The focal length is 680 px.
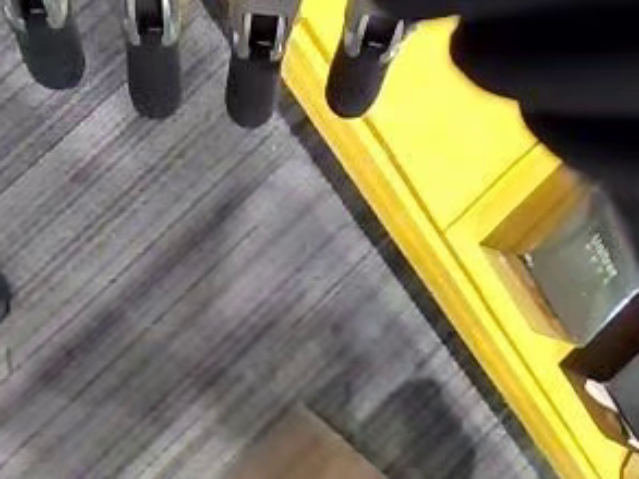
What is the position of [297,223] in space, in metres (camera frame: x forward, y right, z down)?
(0.711, -0.024, -0.017)

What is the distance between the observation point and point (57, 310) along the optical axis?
2.008 feet

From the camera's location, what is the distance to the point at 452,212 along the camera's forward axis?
52.9 cm

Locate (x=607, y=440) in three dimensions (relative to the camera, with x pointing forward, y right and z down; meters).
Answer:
(0.627, 0.247, 0.178)

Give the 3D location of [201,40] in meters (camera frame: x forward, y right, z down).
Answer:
(0.639, -0.110, -0.184)

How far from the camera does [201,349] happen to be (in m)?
0.683

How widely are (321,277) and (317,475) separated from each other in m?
0.208

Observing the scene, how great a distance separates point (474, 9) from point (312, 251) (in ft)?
2.161

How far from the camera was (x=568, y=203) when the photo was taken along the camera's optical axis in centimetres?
52.7

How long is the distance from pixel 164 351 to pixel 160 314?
0.039 meters

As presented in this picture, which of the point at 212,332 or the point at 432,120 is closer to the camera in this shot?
the point at 432,120

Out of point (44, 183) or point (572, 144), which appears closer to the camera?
point (572, 144)

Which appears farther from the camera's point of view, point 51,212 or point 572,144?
point 51,212

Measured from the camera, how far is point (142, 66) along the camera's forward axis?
0.158m

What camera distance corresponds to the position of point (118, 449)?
2.156ft

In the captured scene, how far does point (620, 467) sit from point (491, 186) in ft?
0.975

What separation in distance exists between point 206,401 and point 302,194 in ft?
0.780

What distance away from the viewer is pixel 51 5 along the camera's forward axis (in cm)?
12.9

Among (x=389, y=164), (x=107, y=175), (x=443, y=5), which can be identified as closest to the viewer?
(x=443, y=5)

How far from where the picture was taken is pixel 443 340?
824mm

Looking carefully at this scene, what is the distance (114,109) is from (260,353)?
0.289m

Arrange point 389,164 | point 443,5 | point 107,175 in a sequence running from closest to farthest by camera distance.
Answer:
point 443,5
point 389,164
point 107,175

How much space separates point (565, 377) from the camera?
0.588 metres
